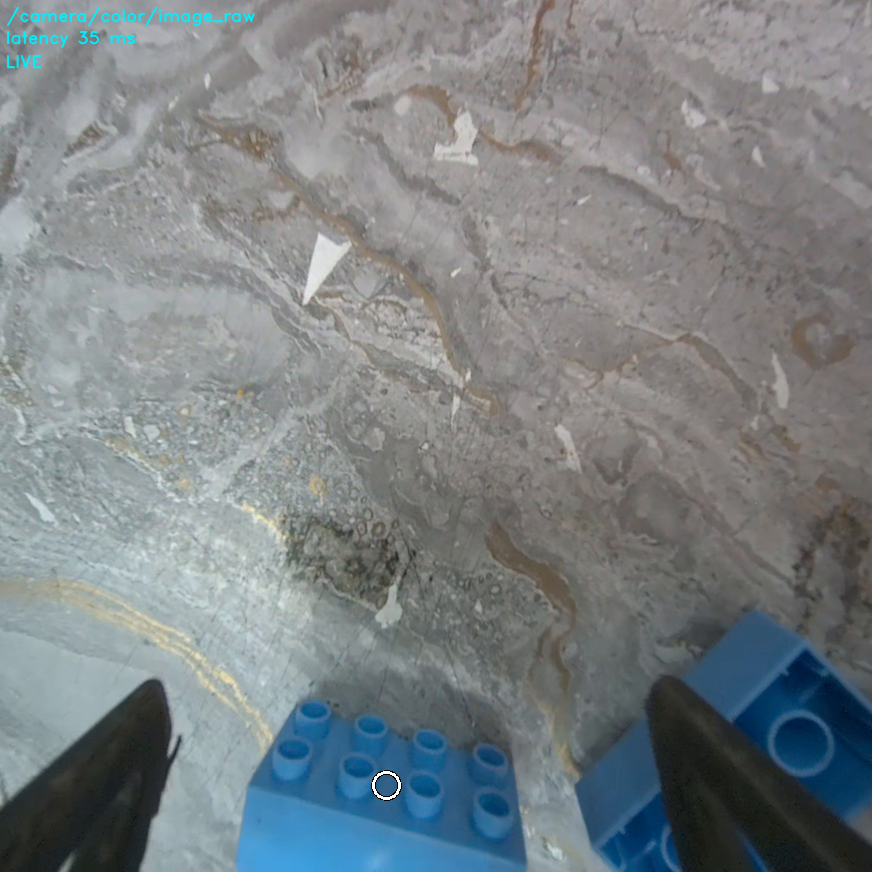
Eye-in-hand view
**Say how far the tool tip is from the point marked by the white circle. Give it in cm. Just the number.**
3.8

